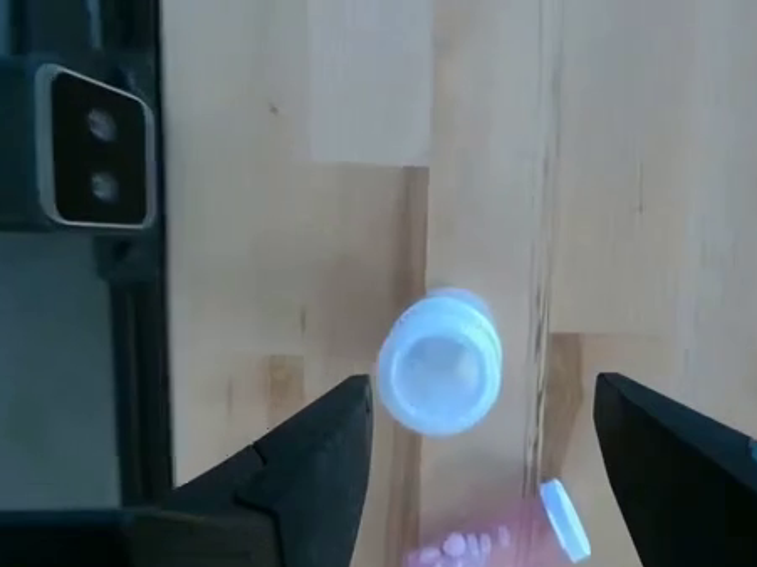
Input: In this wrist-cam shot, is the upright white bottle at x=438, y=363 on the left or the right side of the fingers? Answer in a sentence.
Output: Relative to the end effector, the upright white bottle at x=438, y=363 falls on the left.
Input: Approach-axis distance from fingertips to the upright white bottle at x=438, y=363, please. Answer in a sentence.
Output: The gripper's remaining advance to be level with the upright white bottle at x=438, y=363 is 21 mm.
